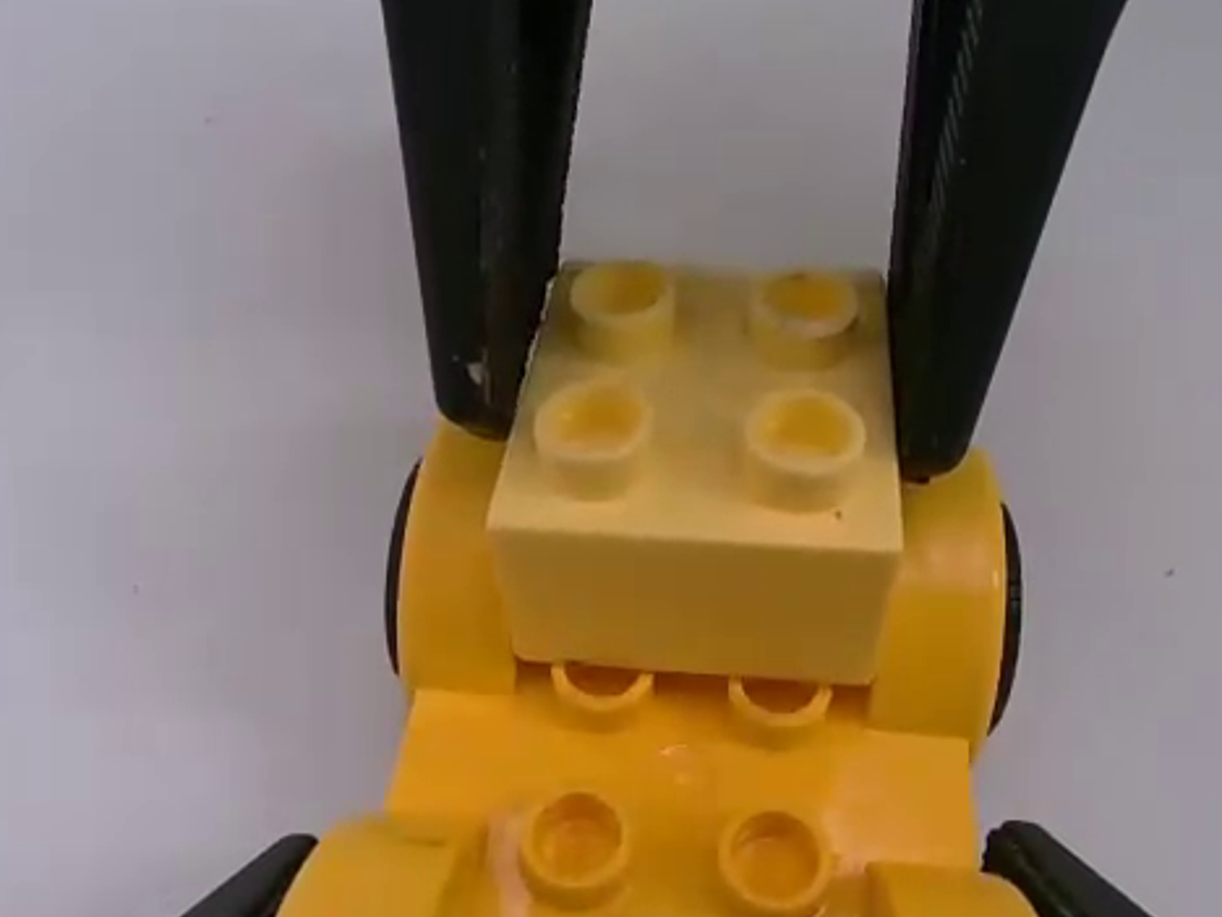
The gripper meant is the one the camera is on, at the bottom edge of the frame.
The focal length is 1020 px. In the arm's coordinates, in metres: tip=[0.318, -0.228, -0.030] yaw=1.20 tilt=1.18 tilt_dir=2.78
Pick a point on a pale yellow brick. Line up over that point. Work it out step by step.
Pale yellow brick: pixel (703, 602)
Going straight down, the gripper lands at: (662, 887)
Gap right in the picture: about 0.004 m
Gap up in the picture: about 0.014 m
Picture right, in the arm's axes = (cos(yaw), sin(yaw)) = (cos(1.20), sin(1.20)) = (0.362, 0.932)
Picture up, in the arm's axes = (-sin(yaw), cos(yaw)) = (-0.932, 0.362)
Move = gap right * picture right + gap up * picture up = 0.004 * (0.362, 0.932) + 0.014 * (-0.932, 0.362) = (-0.012, 0.009) m
Goal = tip + move = (0.318, -0.228) + (-0.012, 0.009) = (0.306, -0.219) m
Length of the move = sqrt((-0.012)^2 + 0.009^2) = 0.015 m
Lined up to begin with (within 0.02 m)? 0.015 < 0.02, so yes
